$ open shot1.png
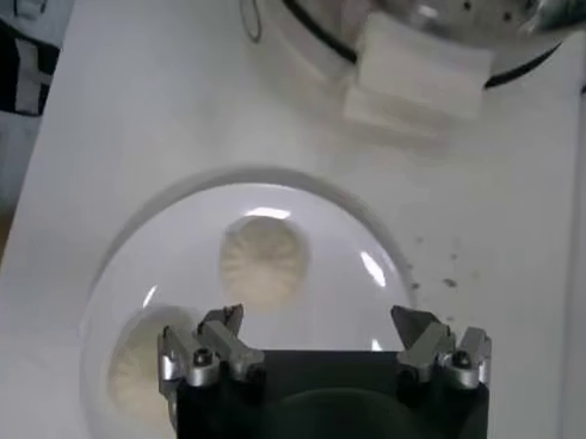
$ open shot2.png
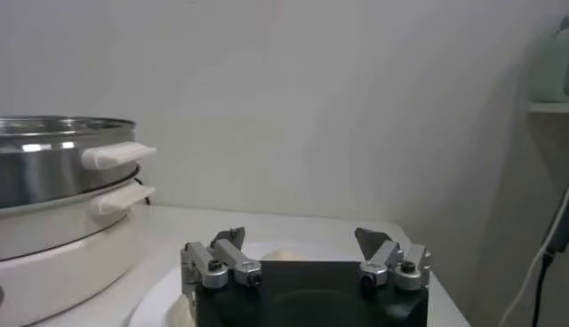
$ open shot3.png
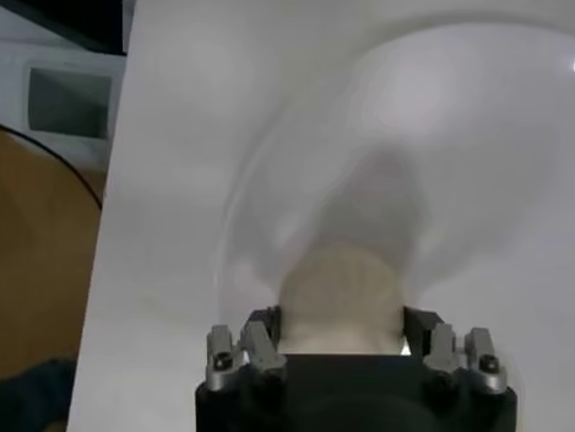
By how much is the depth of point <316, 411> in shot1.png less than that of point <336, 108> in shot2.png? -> 49.8 centimeters.
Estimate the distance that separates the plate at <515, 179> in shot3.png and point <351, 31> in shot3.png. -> 14.3 centimeters.
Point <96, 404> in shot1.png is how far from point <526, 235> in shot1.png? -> 48.5 centimeters.
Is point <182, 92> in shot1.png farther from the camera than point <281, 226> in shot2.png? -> No.
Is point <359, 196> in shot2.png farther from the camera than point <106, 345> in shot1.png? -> Yes.
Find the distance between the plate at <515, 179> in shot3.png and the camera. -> 24.1 centimeters.
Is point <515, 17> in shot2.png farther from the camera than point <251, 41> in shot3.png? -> Yes.
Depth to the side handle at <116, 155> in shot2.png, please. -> 35.1 centimeters.
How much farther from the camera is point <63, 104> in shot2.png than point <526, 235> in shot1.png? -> 24.7 centimeters.
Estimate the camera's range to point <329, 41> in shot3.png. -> 26.4 centimeters.
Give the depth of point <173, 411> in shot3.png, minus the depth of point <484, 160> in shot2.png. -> -35.3 centimeters.
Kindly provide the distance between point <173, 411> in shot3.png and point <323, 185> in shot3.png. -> 17.7 centimeters.
